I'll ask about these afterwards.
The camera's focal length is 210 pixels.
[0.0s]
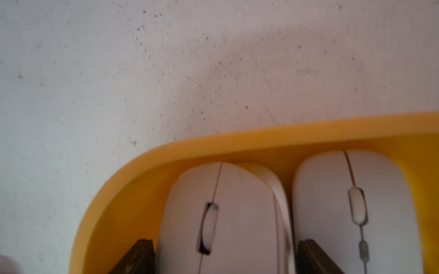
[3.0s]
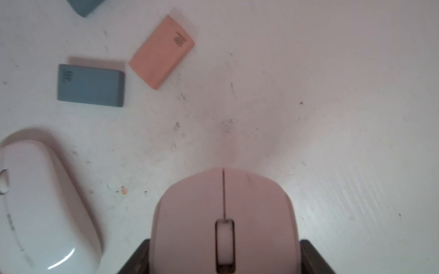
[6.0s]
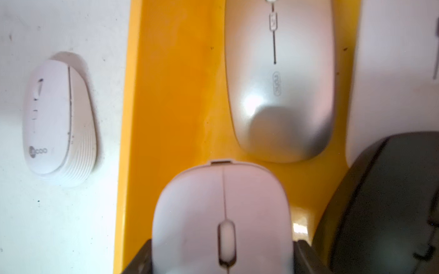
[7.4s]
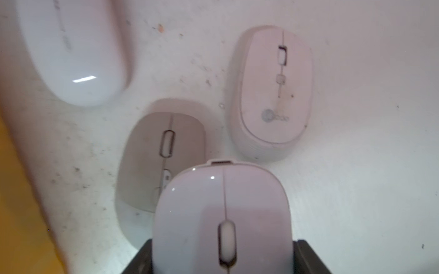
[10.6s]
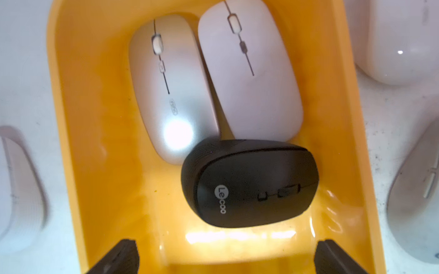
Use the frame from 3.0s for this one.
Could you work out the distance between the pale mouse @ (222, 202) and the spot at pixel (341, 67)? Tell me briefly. Somewhere around 0.140 metres.
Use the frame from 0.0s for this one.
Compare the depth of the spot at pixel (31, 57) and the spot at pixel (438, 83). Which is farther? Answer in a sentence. The spot at pixel (31, 57) is further.
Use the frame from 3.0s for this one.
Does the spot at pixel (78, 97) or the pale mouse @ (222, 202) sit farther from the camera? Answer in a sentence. The more distant is the spot at pixel (78, 97).
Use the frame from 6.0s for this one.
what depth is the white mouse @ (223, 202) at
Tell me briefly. About 0.087 metres from the camera.
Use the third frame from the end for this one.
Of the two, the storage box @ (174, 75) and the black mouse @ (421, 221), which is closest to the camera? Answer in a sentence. I'd say the black mouse.
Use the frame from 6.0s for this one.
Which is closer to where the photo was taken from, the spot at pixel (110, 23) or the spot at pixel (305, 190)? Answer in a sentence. The closer one is the spot at pixel (305, 190).
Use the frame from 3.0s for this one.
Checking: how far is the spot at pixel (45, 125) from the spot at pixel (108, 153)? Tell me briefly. ~0.052 metres
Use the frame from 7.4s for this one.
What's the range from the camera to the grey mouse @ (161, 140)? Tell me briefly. Somewhere near 0.152 metres.
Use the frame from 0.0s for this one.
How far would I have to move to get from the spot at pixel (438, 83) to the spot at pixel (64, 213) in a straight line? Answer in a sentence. That's roughly 0.253 metres.
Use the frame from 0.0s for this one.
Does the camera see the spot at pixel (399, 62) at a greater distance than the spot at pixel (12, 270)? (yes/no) no
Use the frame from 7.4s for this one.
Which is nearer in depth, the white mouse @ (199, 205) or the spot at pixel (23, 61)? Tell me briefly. The white mouse @ (199, 205), I think.
